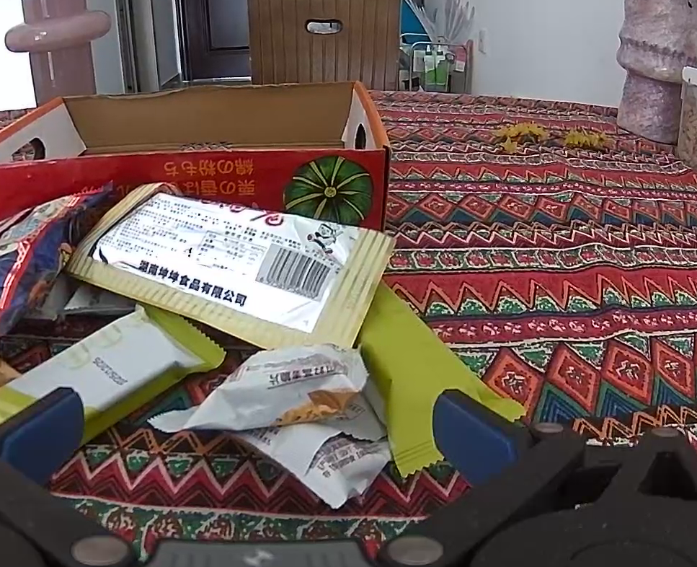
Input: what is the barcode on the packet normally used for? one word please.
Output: scanning
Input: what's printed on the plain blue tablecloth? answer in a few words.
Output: it's not plain blue, it's red and patterned
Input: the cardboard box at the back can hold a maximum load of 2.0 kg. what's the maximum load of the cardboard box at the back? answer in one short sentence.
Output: the cardboard box can hold up to 2.0 kg.
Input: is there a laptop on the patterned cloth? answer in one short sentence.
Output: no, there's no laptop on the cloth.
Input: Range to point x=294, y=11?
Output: 124.7 centimetres.
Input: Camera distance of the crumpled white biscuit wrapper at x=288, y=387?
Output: 18.3 centimetres.
